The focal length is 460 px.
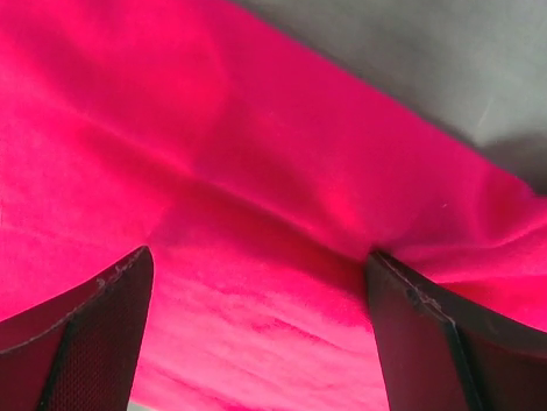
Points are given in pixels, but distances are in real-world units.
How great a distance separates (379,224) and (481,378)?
6.6cm

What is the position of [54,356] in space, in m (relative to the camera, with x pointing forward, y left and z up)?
(0.078, 0.038, -0.026)

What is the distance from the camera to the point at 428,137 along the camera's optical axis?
0.12 metres

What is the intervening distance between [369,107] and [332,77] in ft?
0.04

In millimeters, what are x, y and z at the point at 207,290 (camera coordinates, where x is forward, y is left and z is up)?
(155, 22, -29)

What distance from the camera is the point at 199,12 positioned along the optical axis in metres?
0.11

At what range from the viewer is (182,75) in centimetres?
12.3

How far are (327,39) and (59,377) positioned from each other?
0.309 feet

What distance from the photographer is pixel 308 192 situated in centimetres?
13.3

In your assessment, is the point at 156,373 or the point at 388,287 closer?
the point at 388,287

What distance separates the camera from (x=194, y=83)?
12.3 cm

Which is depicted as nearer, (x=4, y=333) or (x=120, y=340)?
(x=4, y=333)

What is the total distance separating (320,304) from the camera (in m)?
0.15

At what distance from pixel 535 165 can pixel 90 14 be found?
0.410 feet

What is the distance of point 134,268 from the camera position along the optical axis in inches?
4.99

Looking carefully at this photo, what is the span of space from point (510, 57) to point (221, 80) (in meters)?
0.07

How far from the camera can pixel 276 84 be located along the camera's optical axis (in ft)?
0.39

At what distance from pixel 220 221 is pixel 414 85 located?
0.223 feet

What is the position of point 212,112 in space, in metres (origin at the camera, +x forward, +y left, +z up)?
(0.126, 0.017, 0.026)

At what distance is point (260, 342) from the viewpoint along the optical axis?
165 mm

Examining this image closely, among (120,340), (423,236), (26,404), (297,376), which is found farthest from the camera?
(297,376)

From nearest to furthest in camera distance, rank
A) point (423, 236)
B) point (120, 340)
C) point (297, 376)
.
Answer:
1. point (120, 340)
2. point (423, 236)
3. point (297, 376)
